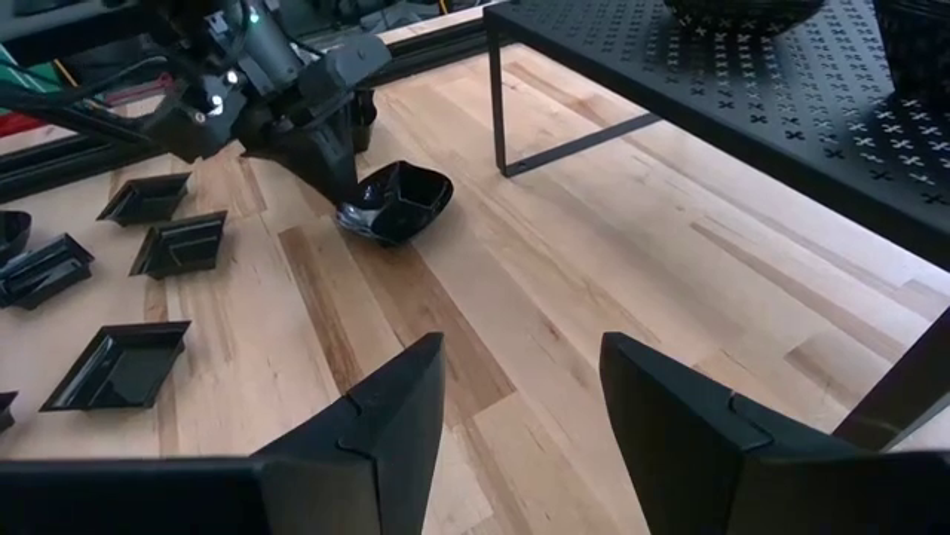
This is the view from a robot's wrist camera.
aim check on the leaf-shaped plate located at column 395, row 199, tolerance 1 inch
Return a boolean. -> False
How far to go forward till I'm level with the leaf-shaped plate located at column 395, row 199? A rough figure will do. Reply in plain English. -> For the fingertips to be even with the leaf-shaped plate located at column 395, row 199, the arm must advance 10 inches.
